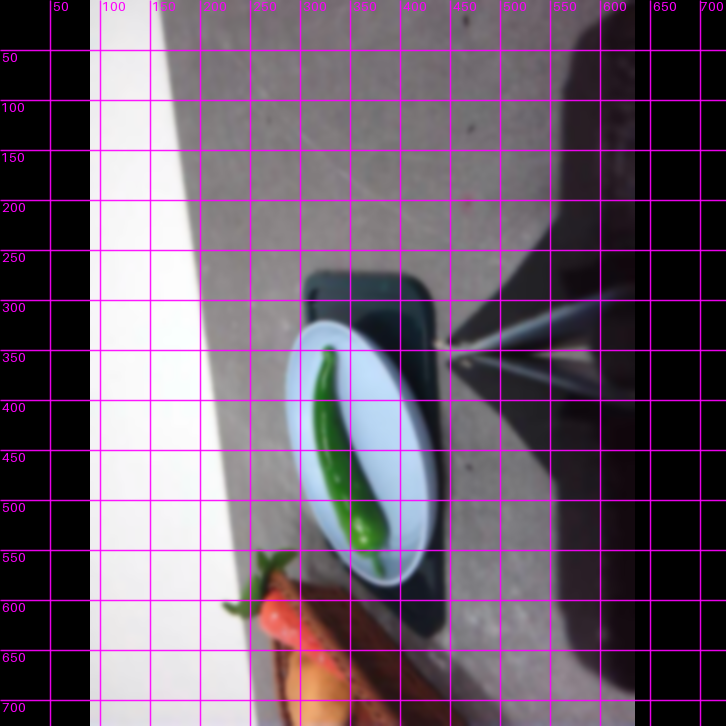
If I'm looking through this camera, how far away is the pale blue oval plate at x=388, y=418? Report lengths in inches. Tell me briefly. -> 14.7 in from the camera.
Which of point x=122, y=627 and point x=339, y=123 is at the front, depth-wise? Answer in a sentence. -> Point x=339, y=123 is nearer.
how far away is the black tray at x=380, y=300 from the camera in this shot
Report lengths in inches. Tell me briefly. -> Maybe 14.2 in.
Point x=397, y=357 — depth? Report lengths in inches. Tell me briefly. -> About 14.0 in.
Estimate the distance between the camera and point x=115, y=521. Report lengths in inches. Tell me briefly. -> 28.0 in or so.
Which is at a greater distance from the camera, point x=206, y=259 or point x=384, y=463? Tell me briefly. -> point x=206, y=259
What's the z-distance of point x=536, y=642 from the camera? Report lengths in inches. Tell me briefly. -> Around 11.7 in.
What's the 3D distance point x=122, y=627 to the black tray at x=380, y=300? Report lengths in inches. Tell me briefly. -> Somewhere around 26.5 in.
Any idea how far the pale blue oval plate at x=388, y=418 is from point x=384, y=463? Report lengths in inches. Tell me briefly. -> About 1.5 in.
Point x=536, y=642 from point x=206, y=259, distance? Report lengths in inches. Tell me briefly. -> Estimated: 22.2 in.
